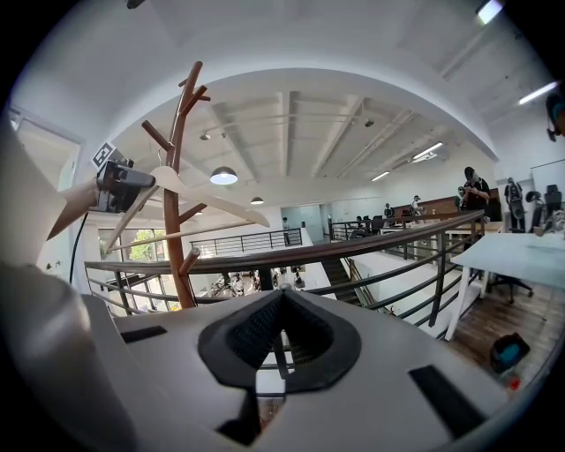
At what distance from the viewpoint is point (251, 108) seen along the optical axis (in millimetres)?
2355

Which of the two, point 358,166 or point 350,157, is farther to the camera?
point 358,166

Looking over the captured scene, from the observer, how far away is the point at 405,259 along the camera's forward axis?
6.950 ft

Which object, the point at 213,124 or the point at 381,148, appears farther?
the point at 381,148

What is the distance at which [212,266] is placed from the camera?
0.618 meters

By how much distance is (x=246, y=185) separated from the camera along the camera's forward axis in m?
5.774

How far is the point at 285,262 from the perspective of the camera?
60.7cm

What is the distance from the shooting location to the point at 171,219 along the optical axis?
0.228 metres

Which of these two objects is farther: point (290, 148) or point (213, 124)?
point (290, 148)

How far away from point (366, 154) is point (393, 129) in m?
1.486

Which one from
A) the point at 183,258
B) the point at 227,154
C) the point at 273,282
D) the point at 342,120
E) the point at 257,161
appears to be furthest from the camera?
the point at 257,161

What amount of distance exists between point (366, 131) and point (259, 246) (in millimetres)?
6167

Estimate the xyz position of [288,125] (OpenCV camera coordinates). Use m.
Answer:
(0.104, -2.611, 3.027)

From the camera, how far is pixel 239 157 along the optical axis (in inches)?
152.87

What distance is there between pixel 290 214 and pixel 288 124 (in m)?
3.906

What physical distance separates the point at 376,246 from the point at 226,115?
3.630 metres

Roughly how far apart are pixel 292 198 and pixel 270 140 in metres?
2.756

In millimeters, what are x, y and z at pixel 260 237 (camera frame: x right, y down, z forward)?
(-1138, 640, 6373)

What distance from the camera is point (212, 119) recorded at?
85.61 inches

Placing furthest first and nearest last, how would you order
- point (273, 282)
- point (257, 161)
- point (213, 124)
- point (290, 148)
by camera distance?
1. point (257, 161)
2. point (290, 148)
3. point (213, 124)
4. point (273, 282)

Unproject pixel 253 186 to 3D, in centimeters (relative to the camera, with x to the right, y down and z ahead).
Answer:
(-137.7, -172.4, 579.9)

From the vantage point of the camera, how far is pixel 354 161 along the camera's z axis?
464.2 centimetres

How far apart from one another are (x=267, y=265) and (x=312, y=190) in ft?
18.811
